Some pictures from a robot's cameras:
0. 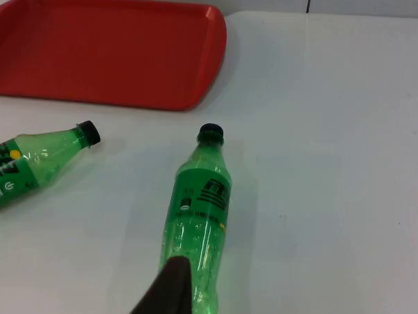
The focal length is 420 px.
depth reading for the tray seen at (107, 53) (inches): 25.9
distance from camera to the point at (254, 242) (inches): 17.3
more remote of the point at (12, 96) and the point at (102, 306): point at (12, 96)
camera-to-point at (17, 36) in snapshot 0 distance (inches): 27.2
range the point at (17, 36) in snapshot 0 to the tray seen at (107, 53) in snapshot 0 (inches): 6.2
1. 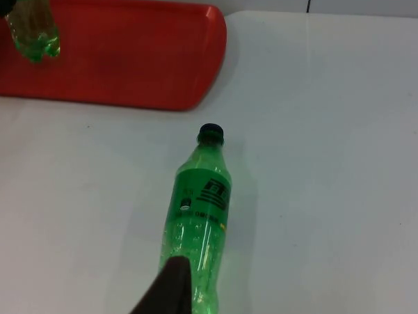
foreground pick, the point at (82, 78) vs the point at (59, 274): point at (59, 274)
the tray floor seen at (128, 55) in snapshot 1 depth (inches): 25.6
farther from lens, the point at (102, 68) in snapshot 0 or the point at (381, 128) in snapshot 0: point at (102, 68) in snapshot 0
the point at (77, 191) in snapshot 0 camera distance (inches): 19.1
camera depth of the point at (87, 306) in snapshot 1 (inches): 15.6
